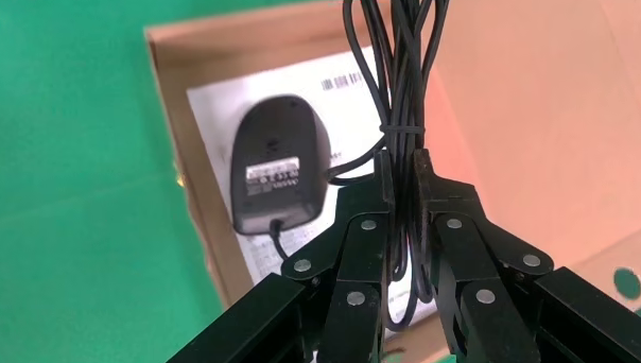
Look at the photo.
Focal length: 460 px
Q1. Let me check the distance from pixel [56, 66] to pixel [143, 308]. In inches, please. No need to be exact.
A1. ~6 in

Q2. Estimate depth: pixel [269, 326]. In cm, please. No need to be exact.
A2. ~9 cm

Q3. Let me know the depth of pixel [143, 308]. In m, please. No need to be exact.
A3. ~0.30 m

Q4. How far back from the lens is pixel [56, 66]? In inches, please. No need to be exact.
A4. ~12 in

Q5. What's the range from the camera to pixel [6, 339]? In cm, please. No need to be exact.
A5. ~28 cm

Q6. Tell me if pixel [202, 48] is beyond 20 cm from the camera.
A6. Yes

